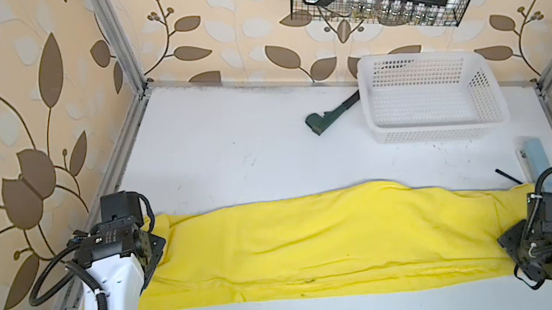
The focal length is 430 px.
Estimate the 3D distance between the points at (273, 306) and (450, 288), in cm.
36.0
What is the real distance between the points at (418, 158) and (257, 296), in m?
0.506
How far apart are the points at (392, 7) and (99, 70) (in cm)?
74.2
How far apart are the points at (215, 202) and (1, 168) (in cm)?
41.6
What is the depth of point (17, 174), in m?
0.785
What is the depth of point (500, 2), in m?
1.054
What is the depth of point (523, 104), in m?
1.215
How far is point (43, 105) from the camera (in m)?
0.859
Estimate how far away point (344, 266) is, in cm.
89.7
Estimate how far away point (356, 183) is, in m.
1.008
